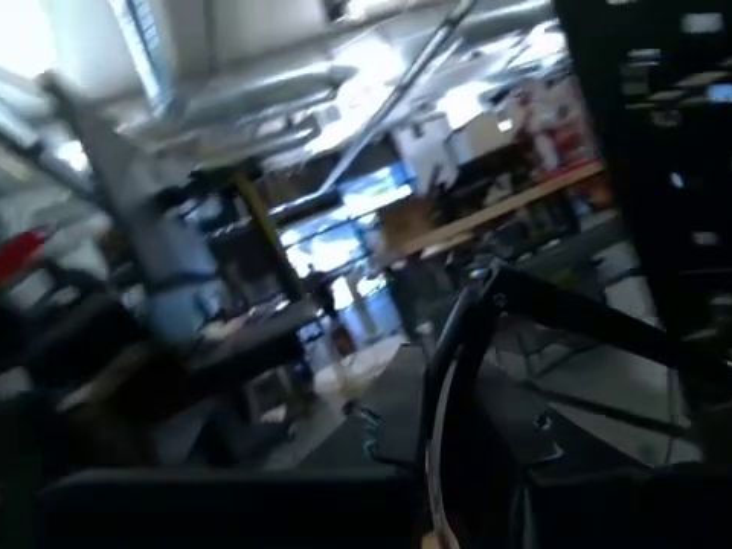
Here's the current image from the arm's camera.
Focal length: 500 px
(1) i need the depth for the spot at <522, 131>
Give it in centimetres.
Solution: 224 cm
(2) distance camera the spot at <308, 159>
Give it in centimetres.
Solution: 483 cm
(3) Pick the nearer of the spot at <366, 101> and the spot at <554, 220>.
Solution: the spot at <554, 220>
